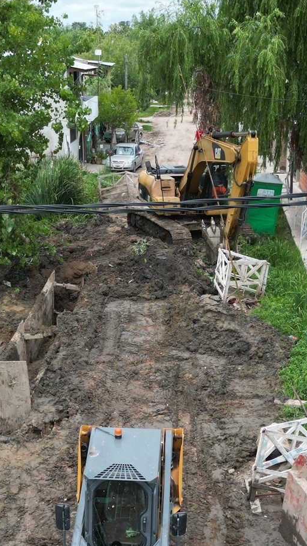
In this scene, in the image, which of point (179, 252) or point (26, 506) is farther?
point (179, 252)

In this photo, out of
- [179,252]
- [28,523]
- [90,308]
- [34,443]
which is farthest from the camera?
[179,252]

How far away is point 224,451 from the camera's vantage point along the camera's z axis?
1071 cm

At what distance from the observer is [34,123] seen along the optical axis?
17.9 meters

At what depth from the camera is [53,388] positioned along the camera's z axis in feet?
41.0

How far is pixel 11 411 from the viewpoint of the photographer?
38.1ft

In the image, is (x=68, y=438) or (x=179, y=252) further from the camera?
(x=179, y=252)

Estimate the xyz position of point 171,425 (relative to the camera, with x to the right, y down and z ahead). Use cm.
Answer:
(29, 249, 1124)

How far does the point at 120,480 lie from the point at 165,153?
40680 millimetres

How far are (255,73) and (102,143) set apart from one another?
24053mm

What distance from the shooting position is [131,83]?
66.5 m

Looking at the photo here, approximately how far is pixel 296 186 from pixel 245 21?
39.8 feet

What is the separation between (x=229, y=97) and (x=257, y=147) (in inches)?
216

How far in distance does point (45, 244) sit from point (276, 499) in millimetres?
12750

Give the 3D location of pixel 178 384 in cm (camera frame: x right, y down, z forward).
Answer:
(46, 208, 1293)

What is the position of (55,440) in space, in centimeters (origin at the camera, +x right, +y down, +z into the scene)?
(-156, 266, 1089)

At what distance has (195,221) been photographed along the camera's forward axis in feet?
73.5

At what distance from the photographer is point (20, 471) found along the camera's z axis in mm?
10131

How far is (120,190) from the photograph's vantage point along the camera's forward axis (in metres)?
30.9

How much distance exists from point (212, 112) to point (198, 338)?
507 inches

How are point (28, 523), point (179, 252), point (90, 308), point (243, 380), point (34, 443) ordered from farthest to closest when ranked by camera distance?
point (179, 252)
point (90, 308)
point (243, 380)
point (34, 443)
point (28, 523)

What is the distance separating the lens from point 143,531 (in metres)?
6.77

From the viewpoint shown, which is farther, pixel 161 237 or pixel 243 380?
pixel 161 237
